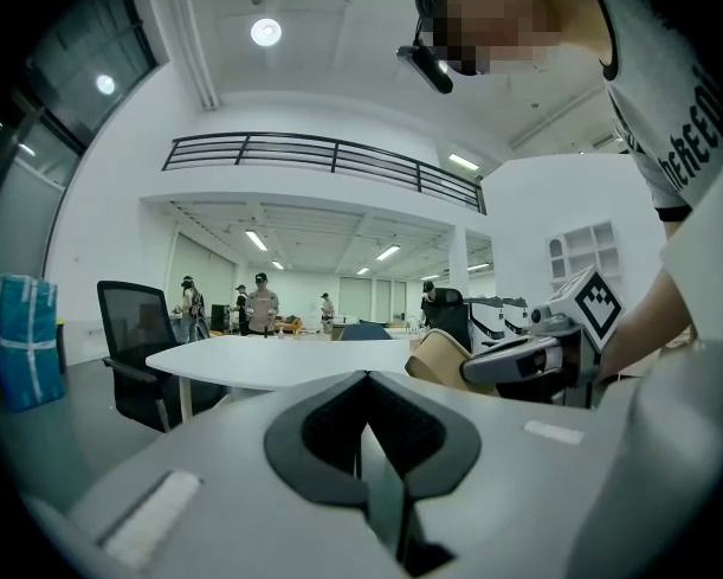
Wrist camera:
What's the range from the camera to point (265,162), in m? Answer: Point (265,162) sits about 2.22 m away.
i need the depth for point (484,233)
(Unit: m) Answer: 2.96 m or so.
How far off is the black railing @ (328,158) from whoever took this picture, in m? Answer: 2.44 m from the camera.
